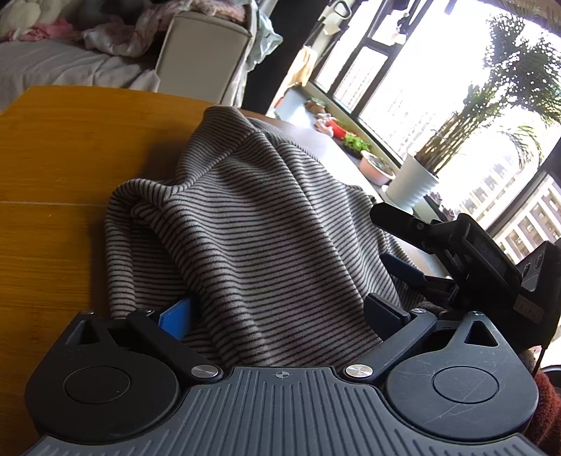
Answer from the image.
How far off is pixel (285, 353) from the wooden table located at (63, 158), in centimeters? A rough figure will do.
25 cm

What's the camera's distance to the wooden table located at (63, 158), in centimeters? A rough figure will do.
17 cm

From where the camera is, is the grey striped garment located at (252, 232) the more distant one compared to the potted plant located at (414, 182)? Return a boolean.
false

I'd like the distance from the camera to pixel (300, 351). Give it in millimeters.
131 mm

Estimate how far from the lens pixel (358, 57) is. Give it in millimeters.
2724 mm

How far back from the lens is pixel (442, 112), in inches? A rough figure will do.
73 in

